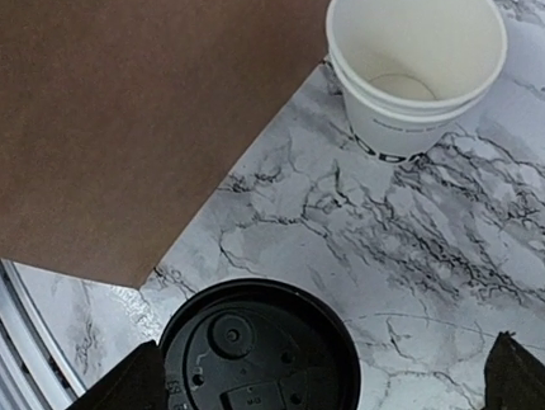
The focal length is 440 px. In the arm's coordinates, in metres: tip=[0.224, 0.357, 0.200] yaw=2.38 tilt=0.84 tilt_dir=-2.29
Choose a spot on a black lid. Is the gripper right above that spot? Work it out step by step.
Black lid: pixel (262, 367)
Spot straight below the gripper: (332, 348)
Gap right in the picture: about -0.027 m
Gap up in the picture: about -0.008 m
Picture right, in the arm's axes = (cos(yaw), sin(yaw)) = (cos(2.38), sin(2.38)) = (-0.724, 0.690)
Picture up, in the arm's axes = (-sin(yaw), cos(yaw)) = (-0.690, -0.724)
Move = gap right * picture right + gap up * picture up = -0.027 * (-0.724, 0.690) + (-0.008) * (-0.690, -0.724) = (0.025, -0.013) m
Goal = tip + move = (0.224, 0.357) + (0.025, -0.013) = (0.249, 0.344) m
Length of the move = sqrt(0.025^2 + (-0.013)^2) = 0.028 m
Lined up (within 0.02 m)? 0.028 >= 0.02, so no
